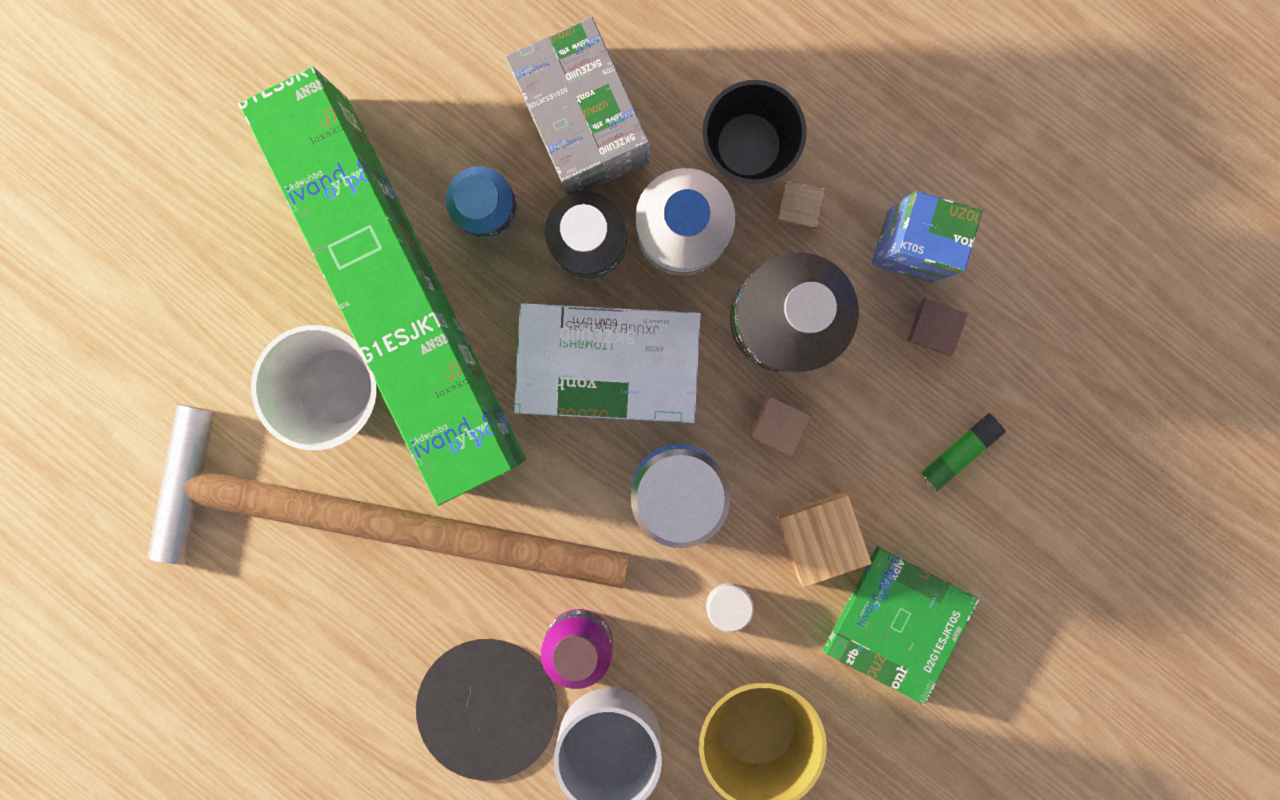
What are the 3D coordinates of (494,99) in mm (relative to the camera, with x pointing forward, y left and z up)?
(1759, 103, 213)

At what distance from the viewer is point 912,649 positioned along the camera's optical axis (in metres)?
1.736

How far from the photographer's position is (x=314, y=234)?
5.151 ft

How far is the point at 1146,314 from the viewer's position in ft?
5.773

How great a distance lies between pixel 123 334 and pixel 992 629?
0.652 metres

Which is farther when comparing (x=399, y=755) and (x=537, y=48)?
(x=399, y=755)

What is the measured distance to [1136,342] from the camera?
1.760 m

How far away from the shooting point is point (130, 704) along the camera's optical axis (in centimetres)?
176.5

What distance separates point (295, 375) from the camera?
174.6 cm

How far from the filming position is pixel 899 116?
5.770ft

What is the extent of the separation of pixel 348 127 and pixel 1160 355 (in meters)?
0.596

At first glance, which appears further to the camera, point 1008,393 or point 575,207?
point 1008,393

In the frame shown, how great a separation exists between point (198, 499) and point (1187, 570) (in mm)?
701

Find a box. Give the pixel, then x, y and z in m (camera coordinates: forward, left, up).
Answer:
(607, 363), at (1.690, 0.022, 0.025)

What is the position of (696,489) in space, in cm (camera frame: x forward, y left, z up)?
(164.0, -3.7, -5.9)

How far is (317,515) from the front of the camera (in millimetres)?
1737

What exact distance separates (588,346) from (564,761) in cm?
29.2

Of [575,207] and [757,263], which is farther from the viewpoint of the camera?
[757,263]
